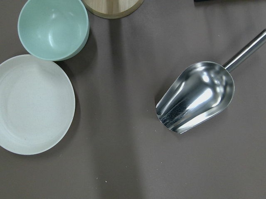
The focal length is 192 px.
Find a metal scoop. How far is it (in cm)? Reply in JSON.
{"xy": [195, 97], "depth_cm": 34.9}
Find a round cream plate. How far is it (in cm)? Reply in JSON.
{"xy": [33, 104], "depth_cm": 40.3}
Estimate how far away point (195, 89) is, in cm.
34.8
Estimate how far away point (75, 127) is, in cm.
39.6
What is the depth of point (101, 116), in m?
0.391
